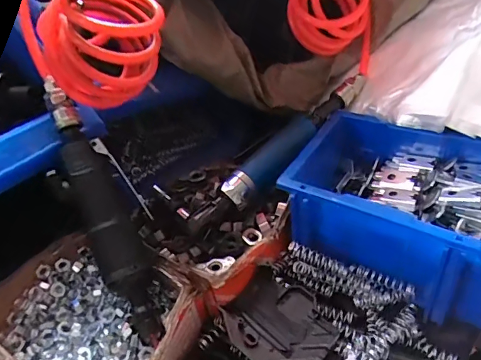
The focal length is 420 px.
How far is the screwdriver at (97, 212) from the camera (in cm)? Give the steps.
Edge pixels: (49, 76), (156, 343)
Real size across the view ≈ 25.1 cm
Apparent size = √((156 - 49)² + (343 - 76)²) = 288 px
Depth = focal length × real size / apparent size = 420 × 25.1 / 288 = 36.6 cm
